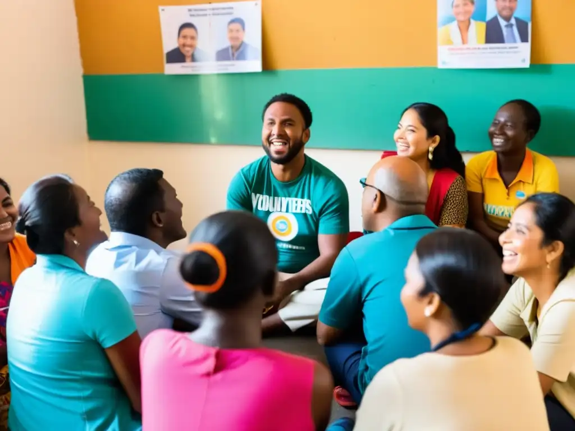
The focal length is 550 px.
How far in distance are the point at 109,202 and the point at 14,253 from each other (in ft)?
1.81

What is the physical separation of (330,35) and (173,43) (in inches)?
39.3

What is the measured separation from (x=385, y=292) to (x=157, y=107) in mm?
2481

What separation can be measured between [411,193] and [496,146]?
1232mm

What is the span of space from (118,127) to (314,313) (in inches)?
86.6

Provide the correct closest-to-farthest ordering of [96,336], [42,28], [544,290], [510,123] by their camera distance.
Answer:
[96,336] < [544,290] < [510,123] < [42,28]

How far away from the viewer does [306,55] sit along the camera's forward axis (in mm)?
3113

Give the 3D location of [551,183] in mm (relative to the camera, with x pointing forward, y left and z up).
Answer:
(2613, -1244, 152)

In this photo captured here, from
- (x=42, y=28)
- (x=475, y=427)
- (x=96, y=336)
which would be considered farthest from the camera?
(x=42, y=28)

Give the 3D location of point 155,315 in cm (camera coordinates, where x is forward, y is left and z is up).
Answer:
(173, 41, -31)

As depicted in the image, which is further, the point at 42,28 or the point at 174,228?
the point at 42,28

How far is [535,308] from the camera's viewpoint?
161 cm

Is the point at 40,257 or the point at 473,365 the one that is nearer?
the point at 473,365

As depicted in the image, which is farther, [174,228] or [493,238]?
[493,238]

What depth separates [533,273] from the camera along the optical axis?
1548 mm

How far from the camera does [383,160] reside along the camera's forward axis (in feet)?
5.81

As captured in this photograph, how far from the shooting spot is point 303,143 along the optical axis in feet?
8.20

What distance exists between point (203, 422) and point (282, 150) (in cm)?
159

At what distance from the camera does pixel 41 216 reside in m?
1.41

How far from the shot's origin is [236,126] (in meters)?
3.38

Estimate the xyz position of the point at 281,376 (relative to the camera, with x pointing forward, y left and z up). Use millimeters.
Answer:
(1017, 12, -296)

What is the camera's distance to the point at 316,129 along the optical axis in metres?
3.20

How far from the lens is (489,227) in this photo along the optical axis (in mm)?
2752
